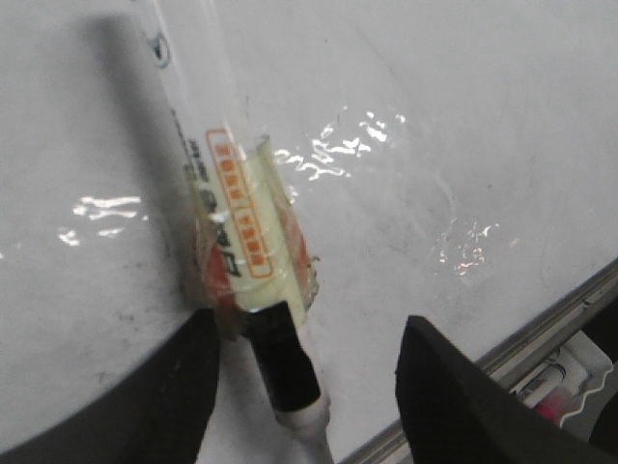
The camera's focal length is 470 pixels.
Prompt: distance from camera to the spot at pixel (x=490, y=81)?
Response: 20.7 centimetres

Prompt: Between the spot at pixel (x=172, y=253) and the spot at pixel (x=192, y=153), which is further from where the shot was taken?
Response: the spot at pixel (x=172, y=253)

Prompt: What depth would a depth sensor at the camera report for the spot at pixel (x=70, y=72)?
Response: 10.7 centimetres

Prompt: How do the spot at pixel (x=587, y=229) and the spot at pixel (x=148, y=213) compare, which is closer to the camera?
Response: the spot at pixel (x=148, y=213)

Prompt: If you measured straight from the spot at pixel (x=148, y=213) to the spot at pixel (x=587, y=229) with a ruler, what would you get?
Response: 25.0 centimetres

Prompt: How far is the spot at pixel (x=263, y=305) from where the picture was taken?
Response: 10.9 centimetres

Prompt: What is the distance between the spot at pixel (x=70, y=72) and the spot at pixel (x=192, y=153), measured point to point?
Response: 3.5 centimetres

